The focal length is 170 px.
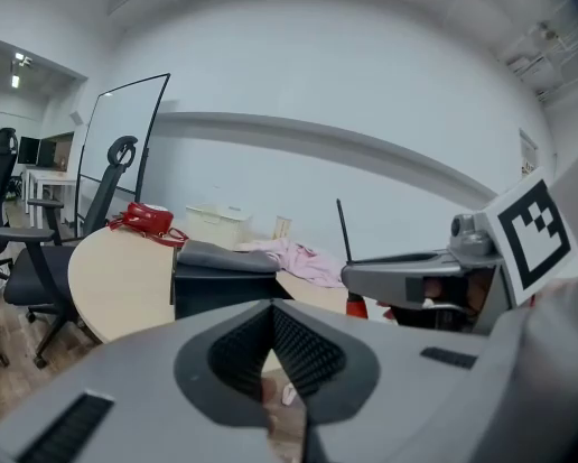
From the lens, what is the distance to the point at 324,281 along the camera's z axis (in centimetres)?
59.3

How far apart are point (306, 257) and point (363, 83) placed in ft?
3.593

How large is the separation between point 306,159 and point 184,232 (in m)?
0.839

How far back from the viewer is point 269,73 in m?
0.837

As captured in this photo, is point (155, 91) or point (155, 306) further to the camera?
point (155, 91)

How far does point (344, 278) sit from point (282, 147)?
1.077m

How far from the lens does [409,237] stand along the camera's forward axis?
40.83 inches

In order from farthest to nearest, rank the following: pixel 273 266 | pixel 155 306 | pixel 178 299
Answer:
pixel 273 266 > pixel 178 299 > pixel 155 306

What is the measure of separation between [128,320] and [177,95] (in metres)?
1.516

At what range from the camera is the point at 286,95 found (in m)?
0.858

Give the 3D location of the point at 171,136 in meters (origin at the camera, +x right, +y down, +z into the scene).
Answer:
(-0.981, -0.809, 1.098)

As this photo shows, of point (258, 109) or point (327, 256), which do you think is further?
point (258, 109)

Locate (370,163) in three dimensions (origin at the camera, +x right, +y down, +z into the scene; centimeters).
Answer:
(53.1, -43.0, 99.9)

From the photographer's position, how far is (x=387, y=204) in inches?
40.38

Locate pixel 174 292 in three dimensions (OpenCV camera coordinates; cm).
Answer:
(-21.1, 11.8, 26.6)

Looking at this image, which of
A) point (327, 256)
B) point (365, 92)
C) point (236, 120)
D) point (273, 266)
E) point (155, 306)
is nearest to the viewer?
point (155, 306)

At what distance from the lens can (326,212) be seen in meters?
1.076

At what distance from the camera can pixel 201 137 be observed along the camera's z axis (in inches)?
42.55

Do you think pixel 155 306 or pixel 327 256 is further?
pixel 327 256

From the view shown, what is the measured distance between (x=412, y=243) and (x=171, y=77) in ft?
7.422

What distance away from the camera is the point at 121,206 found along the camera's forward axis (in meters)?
1.146

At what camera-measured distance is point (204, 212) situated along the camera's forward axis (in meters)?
0.595

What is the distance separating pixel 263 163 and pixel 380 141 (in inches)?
29.41
